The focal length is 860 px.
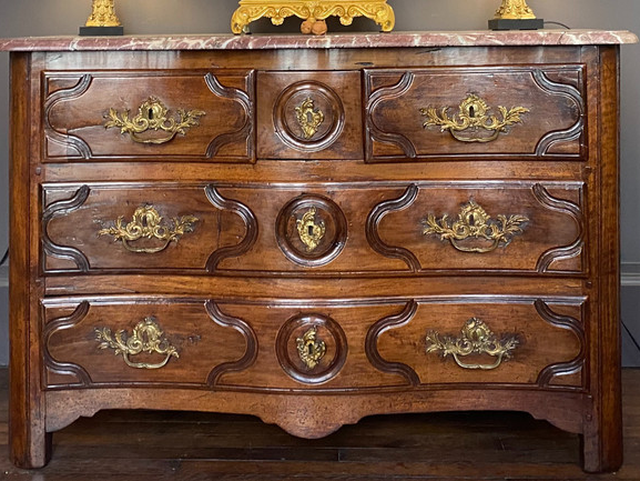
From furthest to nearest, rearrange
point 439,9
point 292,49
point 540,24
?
point 439,9
point 540,24
point 292,49

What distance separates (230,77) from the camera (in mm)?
1800

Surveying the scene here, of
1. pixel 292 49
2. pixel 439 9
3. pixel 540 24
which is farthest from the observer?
pixel 439 9

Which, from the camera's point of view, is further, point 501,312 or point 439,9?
point 439,9

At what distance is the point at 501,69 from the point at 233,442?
1080 mm

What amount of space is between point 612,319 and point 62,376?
3.95ft

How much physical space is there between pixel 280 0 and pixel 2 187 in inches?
42.8

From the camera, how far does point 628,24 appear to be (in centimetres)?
251

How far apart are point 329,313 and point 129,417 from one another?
76 cm

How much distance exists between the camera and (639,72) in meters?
2.52

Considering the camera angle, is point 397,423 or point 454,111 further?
point 397,423

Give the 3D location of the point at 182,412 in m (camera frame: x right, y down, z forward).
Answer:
(-0.37, 0.46, 2.32)

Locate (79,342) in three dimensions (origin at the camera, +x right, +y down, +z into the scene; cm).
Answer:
(-53, 22, 189)

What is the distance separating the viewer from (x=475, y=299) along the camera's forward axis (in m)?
1.85

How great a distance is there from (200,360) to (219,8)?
1.15m

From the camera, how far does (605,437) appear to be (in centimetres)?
187

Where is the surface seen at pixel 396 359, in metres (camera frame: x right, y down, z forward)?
(0.16, 0.26, 1.85)

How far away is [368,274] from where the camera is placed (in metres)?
1.83

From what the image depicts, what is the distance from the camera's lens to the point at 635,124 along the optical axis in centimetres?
254

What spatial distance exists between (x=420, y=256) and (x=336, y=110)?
355 millimetres

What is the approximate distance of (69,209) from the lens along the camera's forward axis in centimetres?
186

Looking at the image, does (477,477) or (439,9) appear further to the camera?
(439,9)

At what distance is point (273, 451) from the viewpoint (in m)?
2.04
